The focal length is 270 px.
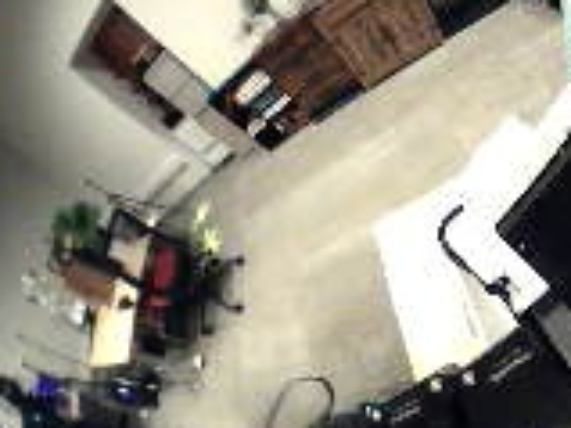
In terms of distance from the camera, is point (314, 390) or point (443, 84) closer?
point (314, 390)

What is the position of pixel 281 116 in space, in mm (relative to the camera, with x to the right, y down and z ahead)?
(-62, -908, 2506)

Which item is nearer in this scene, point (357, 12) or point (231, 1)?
point (357, 12)

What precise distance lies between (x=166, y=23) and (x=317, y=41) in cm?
127.9

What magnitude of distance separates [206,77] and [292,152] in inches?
41.24

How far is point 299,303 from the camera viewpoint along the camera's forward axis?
5.414ft

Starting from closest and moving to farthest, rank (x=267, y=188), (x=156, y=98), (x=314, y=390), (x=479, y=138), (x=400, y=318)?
(x=400, y=318) → (x=479, y=138) → (x=314, y=390) → (x=267, y=188) → (x=156, y=98)

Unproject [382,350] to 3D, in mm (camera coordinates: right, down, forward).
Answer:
(405, 650, 1165)

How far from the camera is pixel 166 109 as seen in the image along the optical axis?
285.9 cm

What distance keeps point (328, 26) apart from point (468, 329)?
6.491 ft

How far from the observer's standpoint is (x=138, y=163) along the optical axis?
3.231 m

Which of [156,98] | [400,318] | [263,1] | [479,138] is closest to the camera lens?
[400,318]

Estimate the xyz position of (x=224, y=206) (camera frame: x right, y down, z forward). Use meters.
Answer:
(-0.635, -0.062, 2.899)

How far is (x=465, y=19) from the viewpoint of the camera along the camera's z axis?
1472 millimetres

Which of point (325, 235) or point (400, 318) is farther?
point (325, 235)

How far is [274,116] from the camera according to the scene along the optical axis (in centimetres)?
251.2

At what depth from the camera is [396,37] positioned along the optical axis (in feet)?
5.389

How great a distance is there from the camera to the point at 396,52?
1.736 metres

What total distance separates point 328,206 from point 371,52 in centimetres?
123.6

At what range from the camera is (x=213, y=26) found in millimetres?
1907

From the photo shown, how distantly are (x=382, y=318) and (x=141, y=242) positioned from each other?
1959 mm

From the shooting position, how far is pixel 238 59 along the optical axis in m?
2.128

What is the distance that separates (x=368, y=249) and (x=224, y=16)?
2034mm
